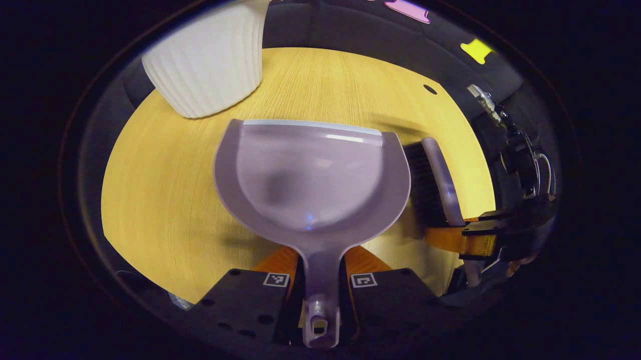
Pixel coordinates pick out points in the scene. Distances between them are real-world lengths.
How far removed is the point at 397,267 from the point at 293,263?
0.127m

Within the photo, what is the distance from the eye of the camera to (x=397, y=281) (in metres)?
0.064

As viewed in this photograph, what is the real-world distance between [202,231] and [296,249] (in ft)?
0.378

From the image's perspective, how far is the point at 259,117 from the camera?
19.0 cm

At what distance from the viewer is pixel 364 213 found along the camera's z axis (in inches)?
5.79

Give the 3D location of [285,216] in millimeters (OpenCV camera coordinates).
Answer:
(-32, 35, 144)

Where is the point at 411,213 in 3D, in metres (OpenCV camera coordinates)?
(0.108, 0.041, 0.164)

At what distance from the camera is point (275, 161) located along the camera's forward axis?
0.516 ft

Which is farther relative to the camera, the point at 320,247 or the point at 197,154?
the point at 197,154

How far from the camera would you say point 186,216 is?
13.8cm

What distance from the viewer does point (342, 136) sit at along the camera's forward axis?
0.547 ft

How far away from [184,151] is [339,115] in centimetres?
23.0

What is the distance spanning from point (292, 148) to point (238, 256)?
0.141m

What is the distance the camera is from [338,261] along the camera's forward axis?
103 mm

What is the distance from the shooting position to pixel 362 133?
165 millimetres

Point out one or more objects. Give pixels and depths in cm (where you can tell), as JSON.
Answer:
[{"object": "yellow wooden desktop", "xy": [165, 190]}, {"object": "broom", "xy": [432, 178]}, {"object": "white ribbed garbage bin", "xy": [210, 60]}, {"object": "pale lilac dustpan", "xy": [310, 175], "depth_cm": 15.8}]

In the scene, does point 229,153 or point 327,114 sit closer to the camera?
point 229,153
